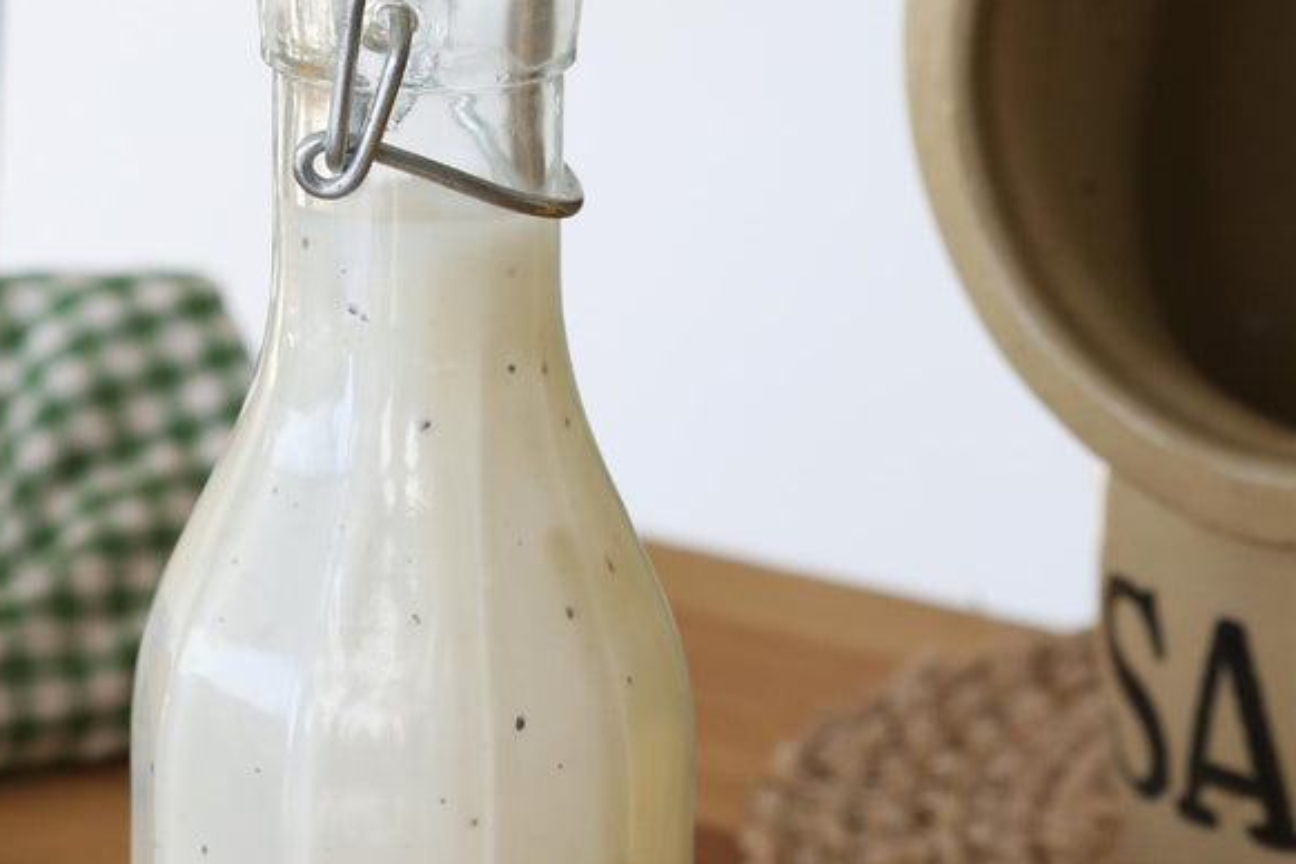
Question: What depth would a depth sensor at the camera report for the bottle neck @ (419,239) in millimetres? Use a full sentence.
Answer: Relative to the camera, the bottle neck @ (419,239) sits at a depth of 457 mm.

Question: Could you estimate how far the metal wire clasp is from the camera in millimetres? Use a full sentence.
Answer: The metal wire clasp has a depth from the camera of 445 mm.

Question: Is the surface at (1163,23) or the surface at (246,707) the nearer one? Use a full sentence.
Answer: Of the surface at (1163,23) and the surface at (246,707), the camera is closer to the surface at (246,707).

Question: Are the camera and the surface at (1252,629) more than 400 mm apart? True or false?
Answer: true

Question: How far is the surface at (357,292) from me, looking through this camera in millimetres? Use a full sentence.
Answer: The picture puts the surface at (357,292) at a depth of 460 mm.

